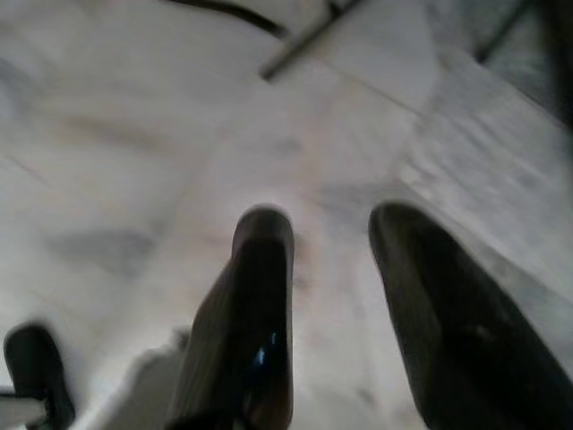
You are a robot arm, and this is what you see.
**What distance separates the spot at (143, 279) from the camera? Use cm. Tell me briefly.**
The depth of the spot at (143, 279) is 64.3 cm.

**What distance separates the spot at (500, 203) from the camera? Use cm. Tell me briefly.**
The depth of the spot at (500, 203) is 71.0 cm.

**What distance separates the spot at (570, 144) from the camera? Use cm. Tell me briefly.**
The depth of the spot at (570, 144) is 73.7 cm.

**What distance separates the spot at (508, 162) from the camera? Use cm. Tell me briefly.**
The depth of the spot at (508, 162) is 71.7 cm.

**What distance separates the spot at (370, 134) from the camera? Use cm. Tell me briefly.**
The depth of the spot at (370, 134) is 69.5 cm.

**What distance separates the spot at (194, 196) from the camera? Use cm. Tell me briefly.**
The depth of the spot at (194, 196) is 65.9 cm.

